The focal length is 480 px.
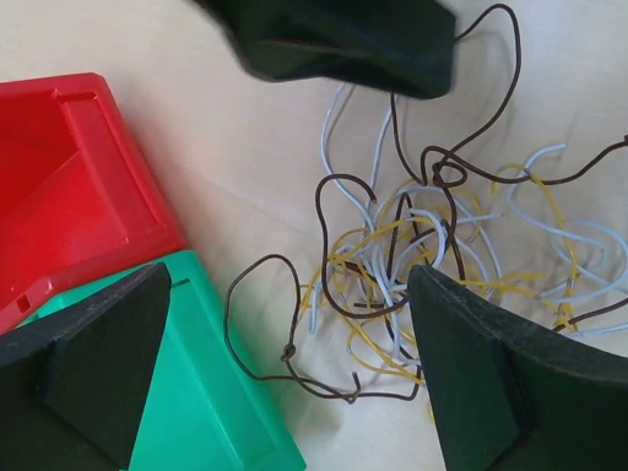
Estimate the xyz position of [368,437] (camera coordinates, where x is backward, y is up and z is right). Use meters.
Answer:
(-0.239, -0.099, 0.027)

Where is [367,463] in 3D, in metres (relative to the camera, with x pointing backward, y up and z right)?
(-0.239, -0.112, 0.026)

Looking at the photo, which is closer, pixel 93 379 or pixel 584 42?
pixel 93 379

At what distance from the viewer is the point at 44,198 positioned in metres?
0.314

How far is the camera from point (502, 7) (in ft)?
0.725

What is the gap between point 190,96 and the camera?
0.280m

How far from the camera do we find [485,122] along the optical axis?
223 mm

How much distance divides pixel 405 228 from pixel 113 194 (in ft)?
0.487

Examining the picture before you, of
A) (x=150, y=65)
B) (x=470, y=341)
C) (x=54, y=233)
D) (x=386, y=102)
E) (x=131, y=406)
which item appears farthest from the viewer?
(x=54, y=233)

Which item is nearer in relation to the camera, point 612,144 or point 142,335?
point 142,335

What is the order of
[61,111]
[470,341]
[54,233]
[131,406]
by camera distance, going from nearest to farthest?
1. [470,341]
2. [131,406]
3. [61,111]
4. [54,233]

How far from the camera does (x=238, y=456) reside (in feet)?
0.692

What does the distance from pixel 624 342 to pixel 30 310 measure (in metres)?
0.257

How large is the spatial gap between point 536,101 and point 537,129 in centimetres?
1.3

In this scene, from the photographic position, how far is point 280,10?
8.3 cm

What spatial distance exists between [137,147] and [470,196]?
177mm

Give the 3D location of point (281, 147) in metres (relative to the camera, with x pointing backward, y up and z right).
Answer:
(-0.259, 0.047, -0.018)

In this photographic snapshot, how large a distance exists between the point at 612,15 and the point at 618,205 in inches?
3.26

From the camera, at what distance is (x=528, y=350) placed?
81mm

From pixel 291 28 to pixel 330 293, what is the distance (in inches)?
6.10

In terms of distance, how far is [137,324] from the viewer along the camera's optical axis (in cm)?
12.4

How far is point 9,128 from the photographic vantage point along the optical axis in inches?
10.17
